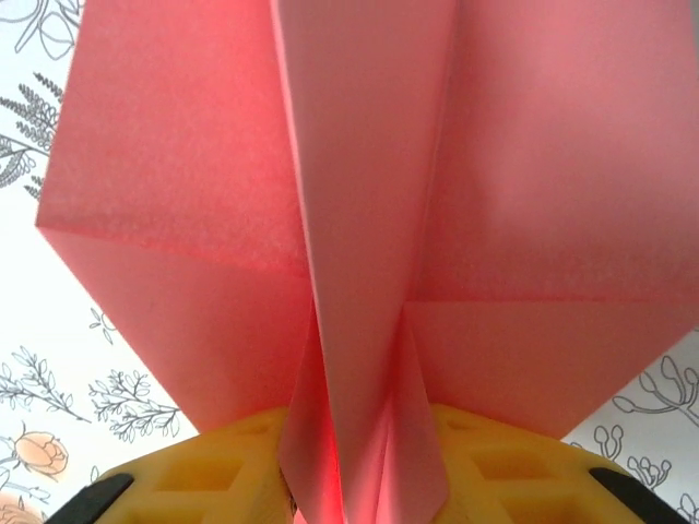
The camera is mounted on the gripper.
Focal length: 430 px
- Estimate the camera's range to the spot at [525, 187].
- 7.6 centimeters
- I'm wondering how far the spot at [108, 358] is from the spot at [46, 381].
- 2.5 centimeters
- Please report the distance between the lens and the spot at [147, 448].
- 12.7 centimeters
